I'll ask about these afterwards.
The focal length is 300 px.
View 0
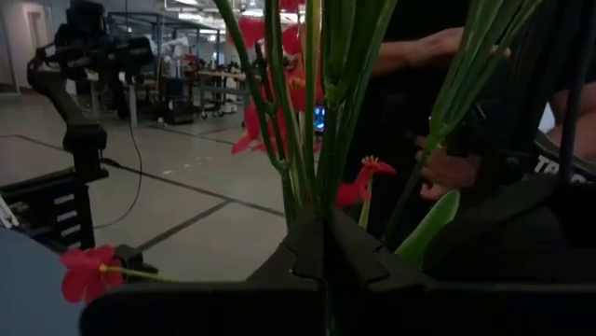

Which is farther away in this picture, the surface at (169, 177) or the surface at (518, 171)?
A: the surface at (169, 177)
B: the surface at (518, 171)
A
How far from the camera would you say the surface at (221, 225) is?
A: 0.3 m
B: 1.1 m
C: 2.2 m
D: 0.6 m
C
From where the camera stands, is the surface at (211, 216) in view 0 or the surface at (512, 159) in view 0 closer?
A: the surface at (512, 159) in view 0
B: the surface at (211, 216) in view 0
A
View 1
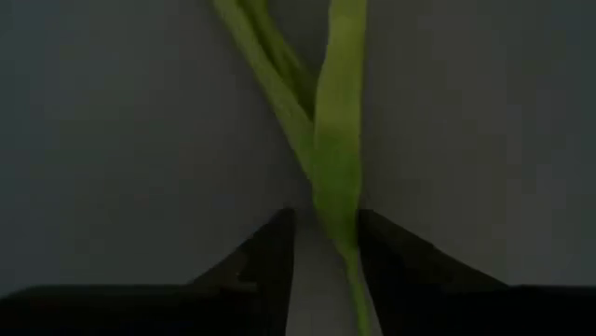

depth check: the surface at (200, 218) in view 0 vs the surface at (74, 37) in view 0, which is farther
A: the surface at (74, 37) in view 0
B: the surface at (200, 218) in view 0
B
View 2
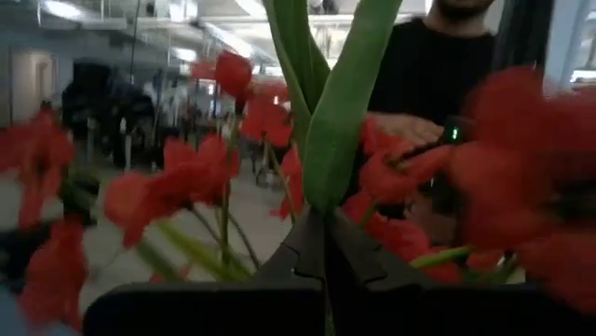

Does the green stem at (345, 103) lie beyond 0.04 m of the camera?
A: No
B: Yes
B
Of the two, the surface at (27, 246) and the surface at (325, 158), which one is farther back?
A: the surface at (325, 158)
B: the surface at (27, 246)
B
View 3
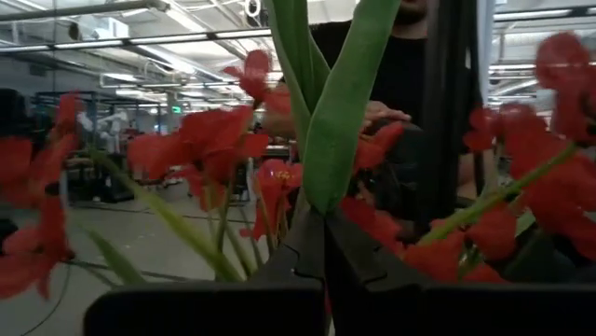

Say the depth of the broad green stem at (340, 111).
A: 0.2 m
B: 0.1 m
B
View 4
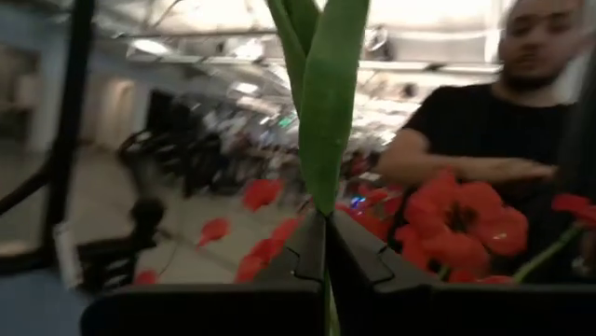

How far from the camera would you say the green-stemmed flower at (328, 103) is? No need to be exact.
0.1 m
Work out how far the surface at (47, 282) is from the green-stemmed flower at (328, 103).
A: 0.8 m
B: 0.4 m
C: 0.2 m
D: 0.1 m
A
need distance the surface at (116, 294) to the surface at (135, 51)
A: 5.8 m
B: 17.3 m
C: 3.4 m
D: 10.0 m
A
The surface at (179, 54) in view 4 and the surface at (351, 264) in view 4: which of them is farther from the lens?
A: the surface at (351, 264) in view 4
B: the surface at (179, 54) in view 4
B
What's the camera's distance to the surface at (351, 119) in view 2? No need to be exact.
0.1 m
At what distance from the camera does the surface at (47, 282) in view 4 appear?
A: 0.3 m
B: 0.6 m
B
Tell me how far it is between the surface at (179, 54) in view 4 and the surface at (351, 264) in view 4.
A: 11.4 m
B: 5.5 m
B
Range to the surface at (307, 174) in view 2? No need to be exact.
0.1 m
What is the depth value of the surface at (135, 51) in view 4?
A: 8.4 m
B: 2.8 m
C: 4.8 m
C
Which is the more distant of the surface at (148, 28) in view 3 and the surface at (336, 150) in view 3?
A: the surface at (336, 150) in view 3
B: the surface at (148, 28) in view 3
B
